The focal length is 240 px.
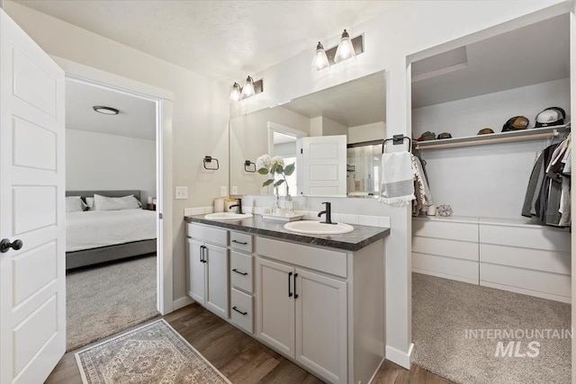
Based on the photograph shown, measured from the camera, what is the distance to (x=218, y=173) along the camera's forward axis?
2715 millimetres

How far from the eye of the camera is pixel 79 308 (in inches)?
91.4

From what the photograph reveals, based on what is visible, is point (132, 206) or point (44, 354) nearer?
point (44, 354)

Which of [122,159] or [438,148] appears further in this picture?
[122,159]

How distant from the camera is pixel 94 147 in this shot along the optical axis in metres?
5.47

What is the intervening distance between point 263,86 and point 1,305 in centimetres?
234

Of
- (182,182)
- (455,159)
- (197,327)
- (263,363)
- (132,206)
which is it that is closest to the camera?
(263,363)

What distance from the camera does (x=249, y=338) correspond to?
1864mm

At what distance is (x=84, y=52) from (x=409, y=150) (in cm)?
250

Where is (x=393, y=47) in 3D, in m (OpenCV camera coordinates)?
(0.71, -0.97, 1.61)

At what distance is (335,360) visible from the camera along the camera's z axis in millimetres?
1313

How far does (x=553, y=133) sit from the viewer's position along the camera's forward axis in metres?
2.46

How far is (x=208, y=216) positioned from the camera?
2336mm

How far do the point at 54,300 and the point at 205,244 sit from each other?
100 cm

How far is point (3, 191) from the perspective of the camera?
3.72ft

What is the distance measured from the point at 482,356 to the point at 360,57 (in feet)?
7.36

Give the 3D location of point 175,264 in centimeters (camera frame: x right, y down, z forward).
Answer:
(-110, 71, 235)

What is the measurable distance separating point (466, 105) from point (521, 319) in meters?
2.54

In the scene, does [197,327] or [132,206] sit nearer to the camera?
[197,327]

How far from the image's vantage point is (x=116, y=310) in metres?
2.27

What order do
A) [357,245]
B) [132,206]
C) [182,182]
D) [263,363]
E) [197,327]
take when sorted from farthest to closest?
[132,206] > [182,182] > [197,327] > [263,363] > [357,245]

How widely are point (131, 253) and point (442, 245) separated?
445 centimetres

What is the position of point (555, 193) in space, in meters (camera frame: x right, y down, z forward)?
(2.46, 0.02, 2.21)
